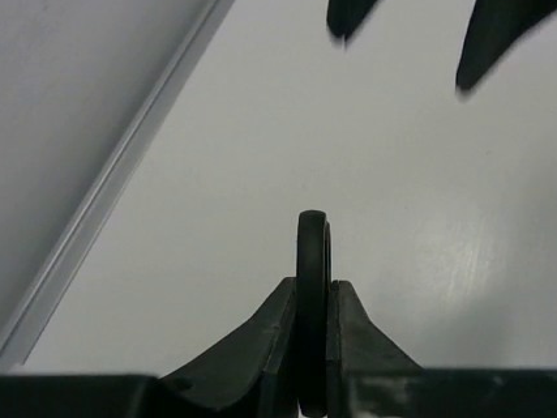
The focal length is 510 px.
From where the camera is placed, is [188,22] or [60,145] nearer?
[60,145]

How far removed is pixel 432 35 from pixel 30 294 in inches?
19.16

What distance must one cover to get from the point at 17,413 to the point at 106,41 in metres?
0.625

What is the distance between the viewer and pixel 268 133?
52.8 cm

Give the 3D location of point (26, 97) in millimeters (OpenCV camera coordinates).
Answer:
(-238, -105, 518)

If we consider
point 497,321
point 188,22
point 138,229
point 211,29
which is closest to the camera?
point 497,321

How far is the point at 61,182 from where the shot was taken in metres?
0.564

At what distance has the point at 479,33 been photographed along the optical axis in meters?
0.160

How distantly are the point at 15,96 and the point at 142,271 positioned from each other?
20.5 cm

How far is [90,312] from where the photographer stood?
0.460 metres

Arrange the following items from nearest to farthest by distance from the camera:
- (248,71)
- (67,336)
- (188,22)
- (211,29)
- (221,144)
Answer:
1. (67,336)
2. (221,144)
3. (248,71)
4. (211,29)
5. (188,22)

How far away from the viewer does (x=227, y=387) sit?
0.241 ft

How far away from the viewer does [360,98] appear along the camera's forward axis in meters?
0.526

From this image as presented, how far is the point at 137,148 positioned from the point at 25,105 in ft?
0.355

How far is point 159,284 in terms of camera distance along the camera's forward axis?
0.459m

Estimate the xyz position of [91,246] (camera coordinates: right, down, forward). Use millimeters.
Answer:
(-175, 36, 502)

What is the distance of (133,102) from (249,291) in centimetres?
32.0

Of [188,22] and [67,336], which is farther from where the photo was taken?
[188,22]

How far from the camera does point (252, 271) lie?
0.445m

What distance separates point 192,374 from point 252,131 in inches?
18.34

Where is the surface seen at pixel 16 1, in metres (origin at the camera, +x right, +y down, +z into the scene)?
(-0.236, -0.187, 0.497)

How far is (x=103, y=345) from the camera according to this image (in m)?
0.439
